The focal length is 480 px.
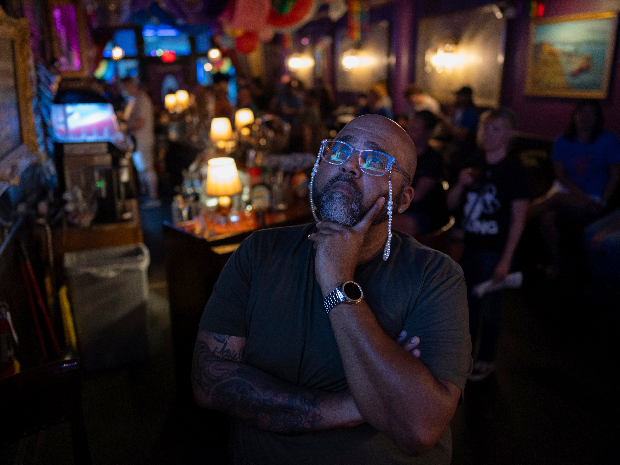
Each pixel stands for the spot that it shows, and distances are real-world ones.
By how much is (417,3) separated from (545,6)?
3441mm

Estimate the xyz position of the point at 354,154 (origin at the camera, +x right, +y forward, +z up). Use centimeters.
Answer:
(12, 132, 22)

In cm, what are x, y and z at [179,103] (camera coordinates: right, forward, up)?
(-237, 860, 233)

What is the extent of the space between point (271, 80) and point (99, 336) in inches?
597

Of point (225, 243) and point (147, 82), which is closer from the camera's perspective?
point (225, 243)

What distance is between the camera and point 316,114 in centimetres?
740

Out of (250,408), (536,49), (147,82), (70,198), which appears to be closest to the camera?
(250,408)

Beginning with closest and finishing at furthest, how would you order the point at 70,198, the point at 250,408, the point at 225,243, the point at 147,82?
the point at 250,408, the point at 225,243, the point at 70,198, the point at 147,82

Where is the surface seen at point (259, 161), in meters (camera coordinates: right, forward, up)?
(-0.40, 3.80, 0.56)

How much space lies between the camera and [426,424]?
1.06 meters

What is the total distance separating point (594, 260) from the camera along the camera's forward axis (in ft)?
12.7

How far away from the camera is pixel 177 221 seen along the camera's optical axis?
317cm

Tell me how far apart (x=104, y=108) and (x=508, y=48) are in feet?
17.2

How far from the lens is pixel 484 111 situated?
6927 millimetres

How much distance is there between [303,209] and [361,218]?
6.03ft

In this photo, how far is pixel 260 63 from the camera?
17442mm

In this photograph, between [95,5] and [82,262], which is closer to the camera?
[82,262]

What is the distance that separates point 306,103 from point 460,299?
683 centimetres

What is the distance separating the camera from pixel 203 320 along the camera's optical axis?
1313 millimetres

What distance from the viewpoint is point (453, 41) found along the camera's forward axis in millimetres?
7640

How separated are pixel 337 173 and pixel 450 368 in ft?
1.88

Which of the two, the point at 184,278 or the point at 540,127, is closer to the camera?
the point at 184,278

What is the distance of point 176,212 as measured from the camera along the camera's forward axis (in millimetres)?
3167
